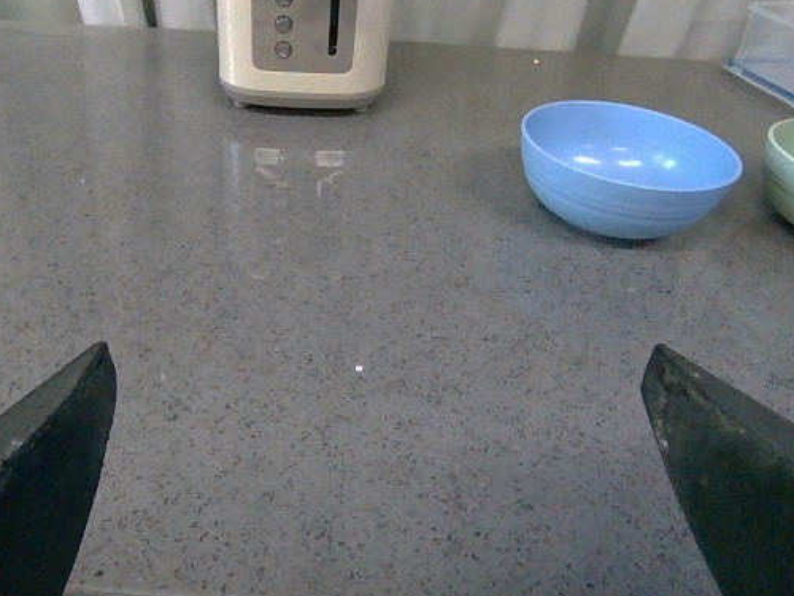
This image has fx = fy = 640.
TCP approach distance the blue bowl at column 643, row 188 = 25.1 cm
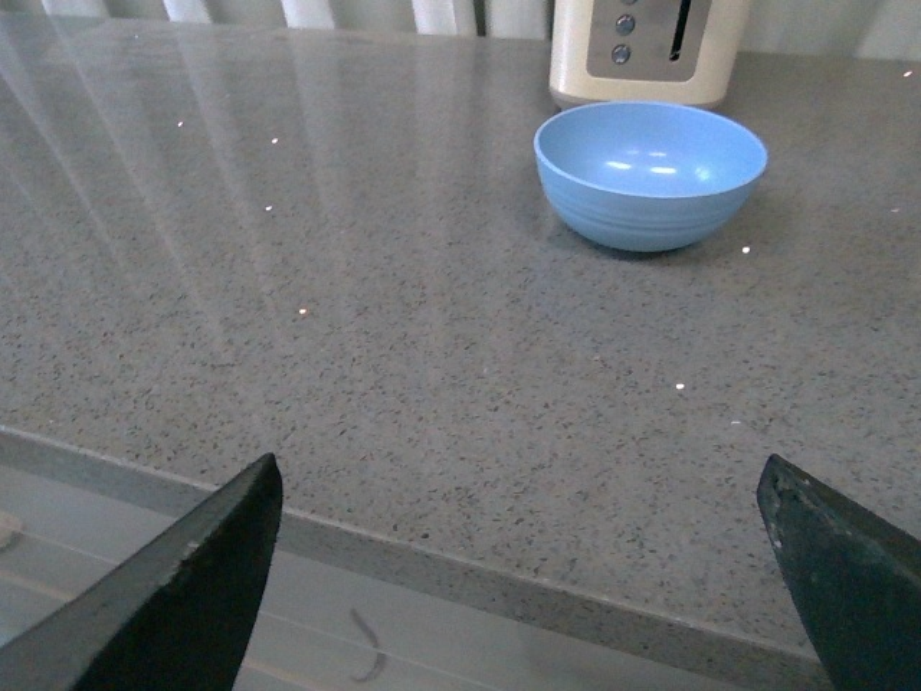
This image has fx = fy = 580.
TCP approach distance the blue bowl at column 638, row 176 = 33.6 cm
